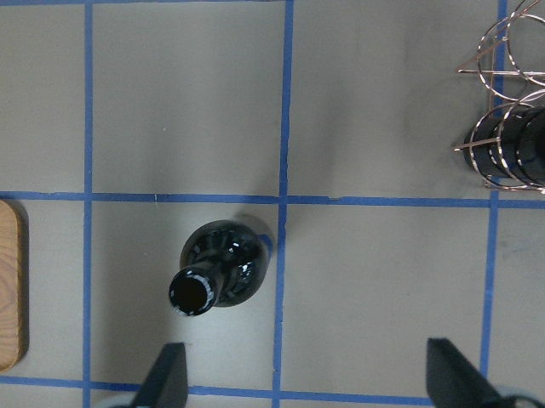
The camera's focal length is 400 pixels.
| straight-line distance the surface at (x=16, y=392) to the surface at (x=226, y=388) | 27 cm. |
| the surface at (x=355, y=100) / the surface at (x=519, y=15) distance | 19 cm. |
| the surface at (x=480, y=93) range from camera | 45 cm. |
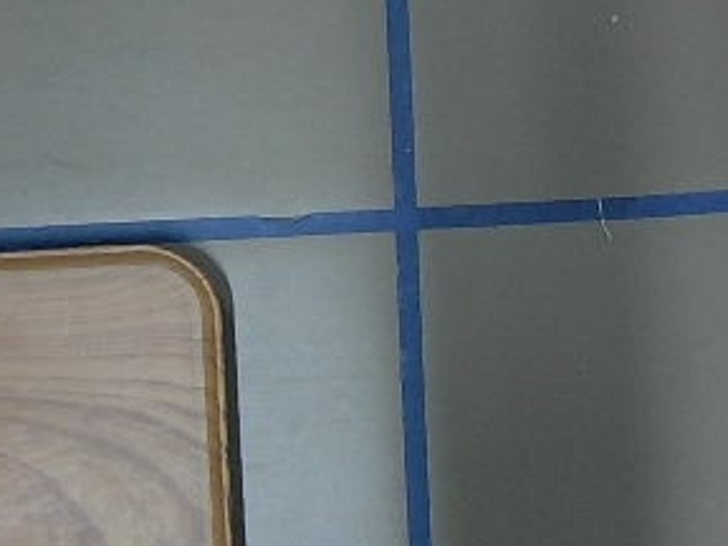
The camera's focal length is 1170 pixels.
| straight-line distance the surface at (x=375, y=519) to the surface at (x=607, y=195) | 18 cm. |
| the surface at (x=491, y=317) / the surface at (x=64, y=211) distance | 19 cm. |
| the surface at (x=511, y=352) range from camera | 52 cm. |
